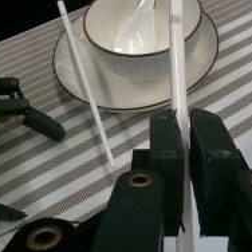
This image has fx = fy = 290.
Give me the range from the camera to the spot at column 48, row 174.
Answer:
About 28.3cm
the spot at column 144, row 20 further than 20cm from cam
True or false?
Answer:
True
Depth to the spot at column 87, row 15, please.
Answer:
About 28.7cm
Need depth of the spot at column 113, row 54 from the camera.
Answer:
About 25.1cm
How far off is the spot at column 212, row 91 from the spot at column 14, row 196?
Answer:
About 21.7cm
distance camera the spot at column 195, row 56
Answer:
About 30.5cm
